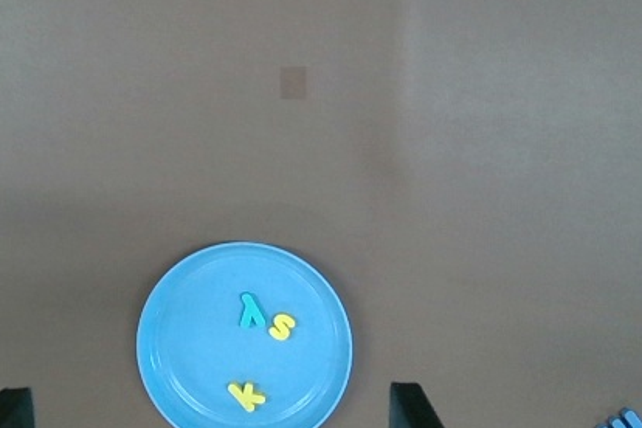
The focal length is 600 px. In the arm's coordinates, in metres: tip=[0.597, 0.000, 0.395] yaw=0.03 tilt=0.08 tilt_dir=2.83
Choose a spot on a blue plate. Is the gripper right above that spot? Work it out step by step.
Blue plate: at (197, 355)
Going straight down, the gripper lands at: (274, 209)
Offset right in the picture ≈ -0.074 m
Offset up in the picture ≈ -0.138 m
Picture right, in the arm's axes = (cos(yaw), sin(yaw)) = (cos(0.03), sin(0.03)) = (1.000, 0.030)
Picture up, in the arm's axes = (-sin(yaw), cos(yaw)) = (-0.030, 1.000)
Move = offset right * picture right + offset up * picture up = -0.074 * (1.000, 0.030) + (-0.138) * (-0.030, 1.000) = (-0.070, -0.140) m
Goal = tip + move = (0.597, 0.000) + (-0.070, -0.140) = (0.527, -0.140) m
Distance to move = sqrt((-0.070)^2 + (-0.140)^2) = 0.157 m
Lined up (within 0.02 m)? 0.157 >= 0.02, so no
